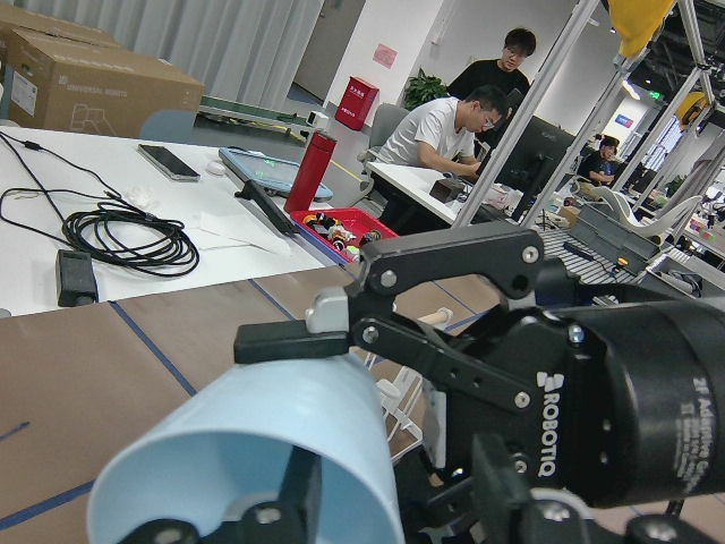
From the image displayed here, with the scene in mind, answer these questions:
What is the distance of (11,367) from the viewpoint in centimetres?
52.9

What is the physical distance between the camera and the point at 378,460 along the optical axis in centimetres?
14.3

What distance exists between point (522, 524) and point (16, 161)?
3.861 ft

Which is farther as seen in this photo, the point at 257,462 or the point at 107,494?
the point at 257,462

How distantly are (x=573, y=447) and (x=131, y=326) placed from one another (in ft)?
1.94

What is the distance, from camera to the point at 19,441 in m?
0.47

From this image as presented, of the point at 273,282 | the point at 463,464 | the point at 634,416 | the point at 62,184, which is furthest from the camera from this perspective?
the point at 62,184

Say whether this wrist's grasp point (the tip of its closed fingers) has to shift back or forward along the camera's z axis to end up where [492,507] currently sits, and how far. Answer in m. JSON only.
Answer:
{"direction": "back", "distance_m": 0.024}

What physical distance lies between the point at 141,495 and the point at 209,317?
0.60m

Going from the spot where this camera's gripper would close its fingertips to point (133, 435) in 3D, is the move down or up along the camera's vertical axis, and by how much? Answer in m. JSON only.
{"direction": "down", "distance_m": 0.105}

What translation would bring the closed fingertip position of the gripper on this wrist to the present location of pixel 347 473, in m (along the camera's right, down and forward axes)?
(-0.018, 0.009, 0.015)

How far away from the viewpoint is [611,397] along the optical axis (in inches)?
6.82

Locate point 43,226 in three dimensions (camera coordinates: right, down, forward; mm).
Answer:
(-539, -81, 879)

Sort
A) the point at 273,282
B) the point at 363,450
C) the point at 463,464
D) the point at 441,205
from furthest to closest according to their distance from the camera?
the point at 441,205, the point at 273,282, the point at 463,464, the point at 363,450

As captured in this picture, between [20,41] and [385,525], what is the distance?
3056 mm

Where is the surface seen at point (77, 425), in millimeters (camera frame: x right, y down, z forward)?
(-279, 147, 508)

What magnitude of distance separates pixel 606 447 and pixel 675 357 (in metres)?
0.04

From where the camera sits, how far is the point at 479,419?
18.6cm

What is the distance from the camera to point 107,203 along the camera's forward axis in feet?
3.32

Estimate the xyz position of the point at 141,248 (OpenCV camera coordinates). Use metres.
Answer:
(-0.397, -0.045, 0.930)

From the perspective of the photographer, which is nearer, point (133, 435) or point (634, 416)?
point (634, 416)

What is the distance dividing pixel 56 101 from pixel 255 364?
2850 mm

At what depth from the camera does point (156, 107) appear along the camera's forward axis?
2.96 meters

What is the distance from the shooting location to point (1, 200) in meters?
0.89

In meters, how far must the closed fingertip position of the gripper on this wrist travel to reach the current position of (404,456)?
0.06

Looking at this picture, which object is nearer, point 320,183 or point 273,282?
point 273,282

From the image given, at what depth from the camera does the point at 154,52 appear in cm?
362.6
